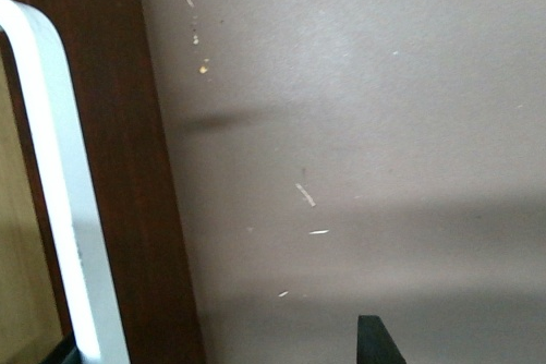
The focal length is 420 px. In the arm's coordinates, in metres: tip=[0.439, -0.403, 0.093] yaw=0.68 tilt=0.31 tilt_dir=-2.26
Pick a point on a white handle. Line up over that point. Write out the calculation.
White handle: pixel (51, 194)
Spot straight below the gripper: (293, 243)
Error right in the image ≈ -0.040 m
Error up in the image ≈ 0.060 m
Image right, in the arm's axes = (cos(yaw), sin(yaw)) = (cos(0.68), sin(0.68)) = (0.778, 0.629)
Image up, in the arm's axes = (-sin(yaw), cos(yaw)) = (-0.629, 0.778)
Move = error right · image right + error up · image up = -0.040 · (0.778, 0.629) + 0.060 · (-0.629, 0.778) = (-0.069, 0.022) m
New position = tip + move = (0.439, -0.403) + (-0.069, 0.022) = (0.370, -0.381) m
Length of the move = √((-0.069)² + 0.022²) = 0.072 m
Lined up before the move (within 0.02 m)? 0.072 ≥ 0.02, so no
